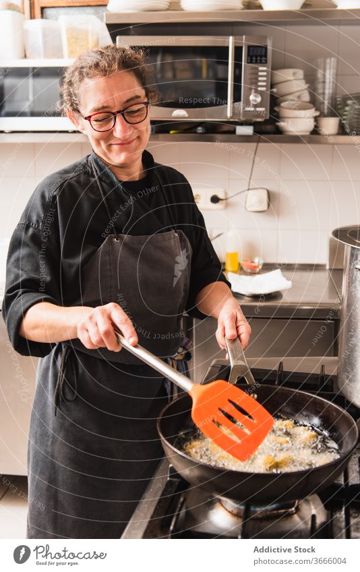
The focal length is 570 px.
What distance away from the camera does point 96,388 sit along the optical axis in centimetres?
104

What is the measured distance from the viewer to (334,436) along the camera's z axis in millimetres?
744

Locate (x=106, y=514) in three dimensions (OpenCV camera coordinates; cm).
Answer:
(-14, 42, 105)

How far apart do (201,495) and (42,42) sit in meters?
1.59

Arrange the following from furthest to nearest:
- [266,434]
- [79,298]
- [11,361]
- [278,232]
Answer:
[278,232]
[11,361]
[79,298]
[266,434]

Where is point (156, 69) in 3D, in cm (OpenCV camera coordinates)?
(-7, -62, 164)

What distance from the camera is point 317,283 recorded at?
72.6 inches

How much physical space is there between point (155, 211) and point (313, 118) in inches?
36.5

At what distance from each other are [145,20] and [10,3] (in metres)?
0.52

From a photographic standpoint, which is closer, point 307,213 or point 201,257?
point 201,257

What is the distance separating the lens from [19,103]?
191 cm

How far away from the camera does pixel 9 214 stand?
2.16 m

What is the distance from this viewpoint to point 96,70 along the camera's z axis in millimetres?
968

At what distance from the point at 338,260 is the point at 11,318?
1368mm

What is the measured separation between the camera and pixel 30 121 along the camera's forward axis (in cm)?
177

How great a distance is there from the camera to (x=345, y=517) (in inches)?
25.3

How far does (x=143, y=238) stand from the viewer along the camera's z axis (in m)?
1.08

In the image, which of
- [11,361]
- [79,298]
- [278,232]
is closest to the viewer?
[79,298]

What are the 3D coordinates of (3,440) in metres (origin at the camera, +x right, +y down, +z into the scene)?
(-0.55, 0.48, 1.79)

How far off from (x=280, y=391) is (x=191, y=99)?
1.11 metres

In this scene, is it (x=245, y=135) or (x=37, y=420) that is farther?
(x=245, y=135)

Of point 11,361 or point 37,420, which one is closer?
point 37,420

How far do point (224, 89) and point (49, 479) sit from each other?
3.85ft
